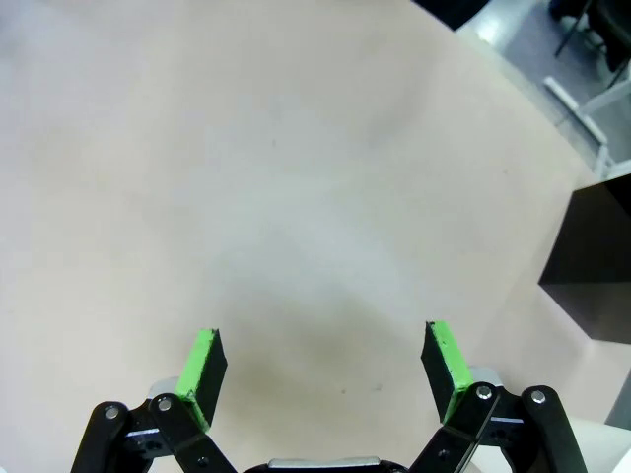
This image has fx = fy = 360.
Prompt: Need depth of the black box @ column 592, row 266 from the camera. Tell me briefly.
Response: 8.9 inches.

Prompt: Now determine: the surface at column 606, row 171 or the surface at column 58, row 162, which is farther from the camera? Answer in a sentence.
Response: The farther one is the surface at column 606, row 171.

Prompt: Would the surface at column 466, row 200 be more than 5.8 inches from the camera in this shot?
Response: Yes

Prompt: Please report the distance between the lens and the surface at column 365, row 131. Tell me briefly.
Response: Close to 10.7 inches.

